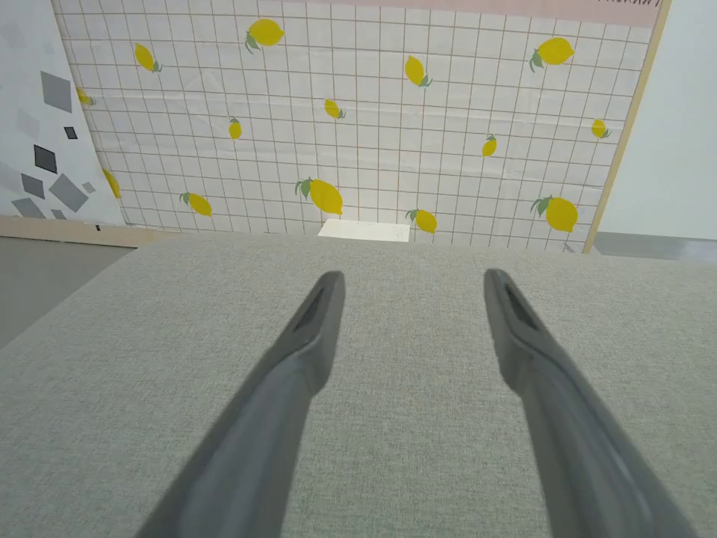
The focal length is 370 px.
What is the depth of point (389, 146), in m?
0.87
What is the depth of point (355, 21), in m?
0.74
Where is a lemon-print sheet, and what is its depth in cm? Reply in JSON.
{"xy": [290, 114], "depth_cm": 84.7}
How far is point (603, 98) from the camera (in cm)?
78.1
